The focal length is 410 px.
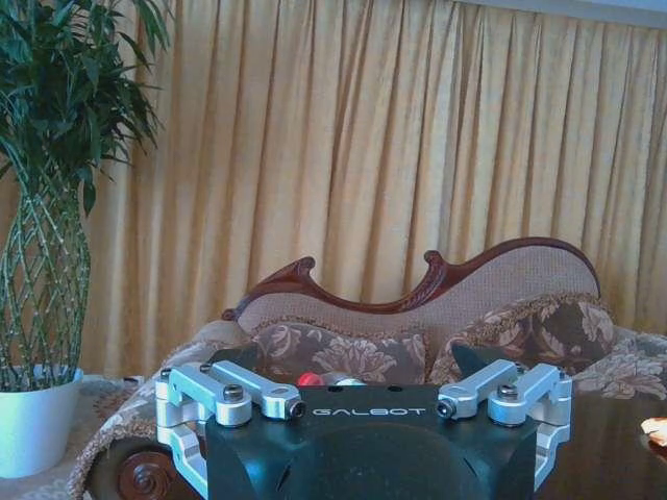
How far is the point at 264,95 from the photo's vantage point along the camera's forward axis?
7.336 feet

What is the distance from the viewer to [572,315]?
1591 mm

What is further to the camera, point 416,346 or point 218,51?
point 218,51

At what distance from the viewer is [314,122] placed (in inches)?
89.13

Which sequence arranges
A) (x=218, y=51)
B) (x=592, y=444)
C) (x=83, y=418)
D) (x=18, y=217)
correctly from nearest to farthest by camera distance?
(x=592, y=444), (x=18, y=217), (x=83, y=418), (x=218, y=51)

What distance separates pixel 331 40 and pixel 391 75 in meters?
0.376

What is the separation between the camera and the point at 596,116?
239.1 centimetres

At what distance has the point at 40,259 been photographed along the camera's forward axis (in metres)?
1.560

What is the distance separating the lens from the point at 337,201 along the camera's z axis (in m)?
2.318

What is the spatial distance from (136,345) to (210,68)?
1.568m

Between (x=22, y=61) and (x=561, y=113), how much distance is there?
259.1cm

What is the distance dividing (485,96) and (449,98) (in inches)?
8.74

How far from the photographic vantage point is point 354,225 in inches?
91.55

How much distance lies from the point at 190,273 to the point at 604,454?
6.993 feet

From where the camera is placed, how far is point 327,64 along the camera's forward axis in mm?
2241

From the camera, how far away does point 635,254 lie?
95.04 inches

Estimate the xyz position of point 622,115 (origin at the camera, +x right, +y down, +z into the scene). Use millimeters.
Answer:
(1704, -828, 2409)

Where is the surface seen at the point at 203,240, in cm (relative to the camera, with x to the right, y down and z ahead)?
(-72.2, -8.2, 226.9)

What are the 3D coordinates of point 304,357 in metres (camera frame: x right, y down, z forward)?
(-0.108, 0.373, 1.490)

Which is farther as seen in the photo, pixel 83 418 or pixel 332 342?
pixel 83 418

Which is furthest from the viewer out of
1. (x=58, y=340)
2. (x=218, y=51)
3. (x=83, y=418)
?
(x=218, y=51)

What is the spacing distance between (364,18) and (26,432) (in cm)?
247.3

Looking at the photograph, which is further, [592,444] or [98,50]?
[98,50]
